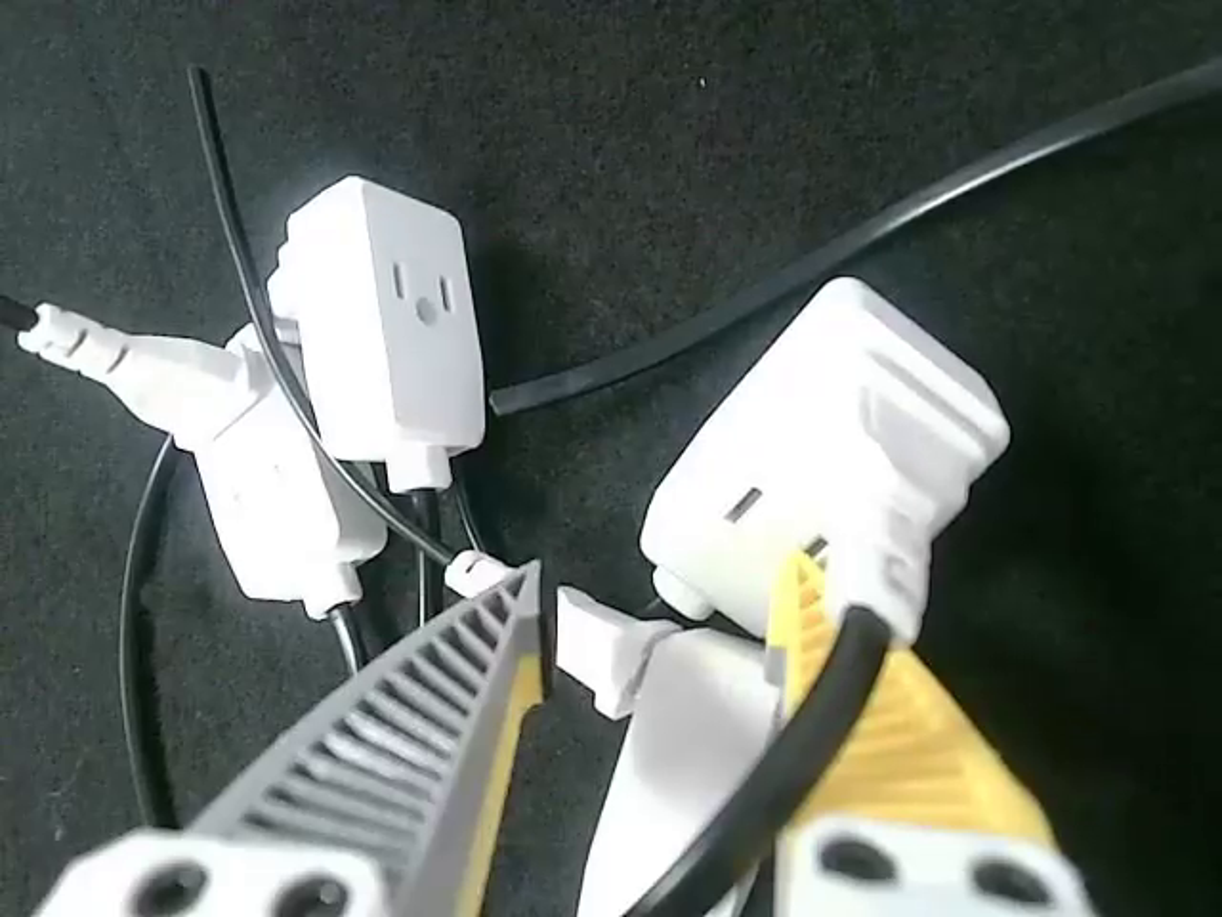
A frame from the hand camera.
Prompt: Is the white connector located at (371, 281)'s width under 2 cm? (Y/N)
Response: N

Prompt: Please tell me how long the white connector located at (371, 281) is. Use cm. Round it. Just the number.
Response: 6

